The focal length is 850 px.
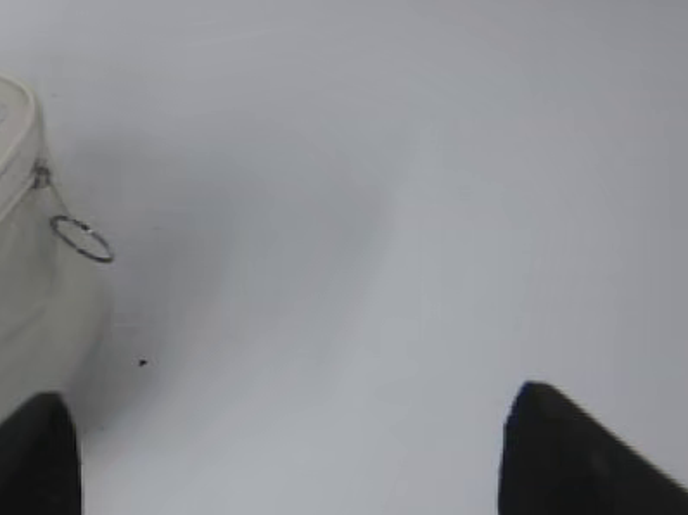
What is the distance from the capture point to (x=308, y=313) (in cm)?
43.1

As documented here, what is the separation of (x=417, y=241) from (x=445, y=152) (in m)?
0.068

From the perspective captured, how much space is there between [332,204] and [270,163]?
4.8 cm

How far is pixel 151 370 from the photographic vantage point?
0.410 m

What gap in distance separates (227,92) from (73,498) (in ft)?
1.428

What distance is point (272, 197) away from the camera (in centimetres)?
47.6

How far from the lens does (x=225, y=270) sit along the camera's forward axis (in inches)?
17.57

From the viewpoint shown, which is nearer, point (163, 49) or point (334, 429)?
point (334, 429)

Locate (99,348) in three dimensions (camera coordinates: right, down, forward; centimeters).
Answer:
(-12.2, 4.5, 41.7)

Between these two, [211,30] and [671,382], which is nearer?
[671,382]

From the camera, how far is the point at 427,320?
0.429 metres

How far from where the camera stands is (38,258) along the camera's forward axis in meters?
0.337

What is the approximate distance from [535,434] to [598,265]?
0.361 meters

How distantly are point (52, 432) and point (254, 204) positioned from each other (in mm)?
372

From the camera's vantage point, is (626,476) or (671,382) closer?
(626,476)

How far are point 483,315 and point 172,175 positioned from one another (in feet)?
0.635

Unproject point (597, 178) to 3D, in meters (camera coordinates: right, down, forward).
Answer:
(0.141, -0.044, 0.486)

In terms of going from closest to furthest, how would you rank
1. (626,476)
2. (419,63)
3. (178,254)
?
(626,476), (178,254), (419,63)

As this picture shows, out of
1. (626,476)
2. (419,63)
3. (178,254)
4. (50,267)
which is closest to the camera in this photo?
(626,476)

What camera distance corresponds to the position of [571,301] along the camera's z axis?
436 mm

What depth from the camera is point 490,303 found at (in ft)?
1.428

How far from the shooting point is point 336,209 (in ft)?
1.547

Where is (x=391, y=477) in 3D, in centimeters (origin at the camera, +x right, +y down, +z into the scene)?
(2.1, 9.9, 37.9)
